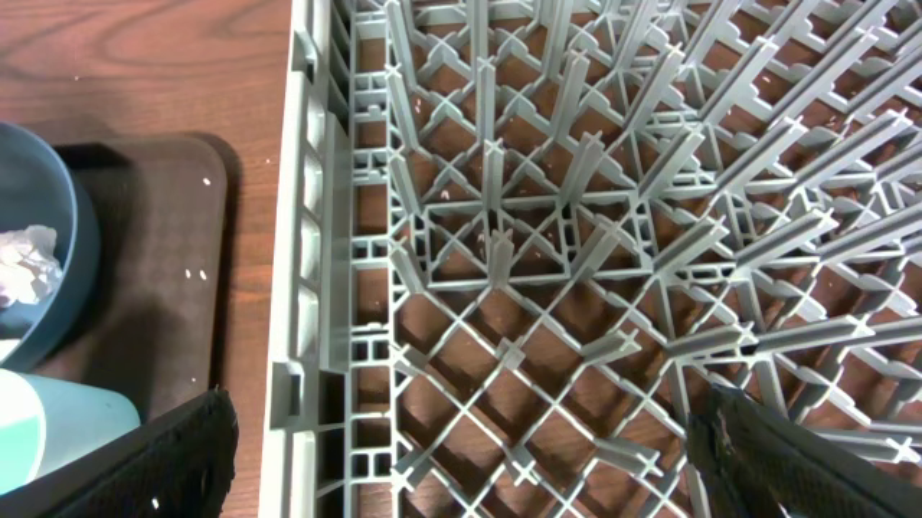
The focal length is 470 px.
Q1. For alignment with the white tissue at pixel (30,268), would you move the gripper left or right? Use a full sentence.
A1. Compared with the jaws, the white tissue at pixel (30,268) is off to the left.

Q2. 13 cm forward along the gripper axis — would that still leave it short of the white tissue at pixel (30,268)? Return a boolean.
A2. True

